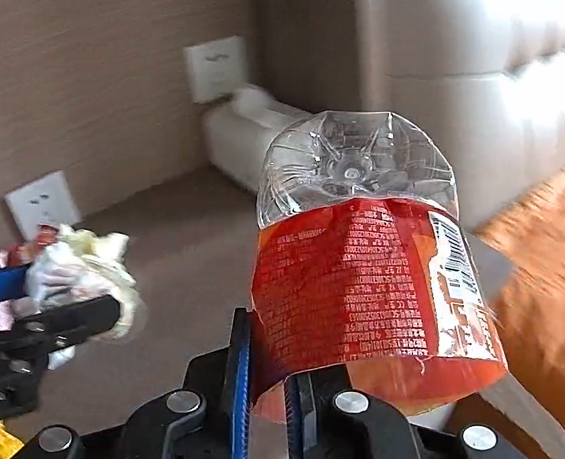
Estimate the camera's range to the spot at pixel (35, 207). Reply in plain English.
The depth of the spot at pixel (35, 207) is 48.7 cm.
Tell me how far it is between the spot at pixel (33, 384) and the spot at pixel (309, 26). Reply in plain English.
From the spot at pixel (33, 384) to the spot at pixel (309, 26) it is 46.5 cm.
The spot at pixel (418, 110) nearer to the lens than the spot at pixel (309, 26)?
No
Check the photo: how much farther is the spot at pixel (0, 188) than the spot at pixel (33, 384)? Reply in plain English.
Taking the spot at pixel (33, 384) as the reference, the spot at pixel (0, 188) is farther away by 33.3 cm.
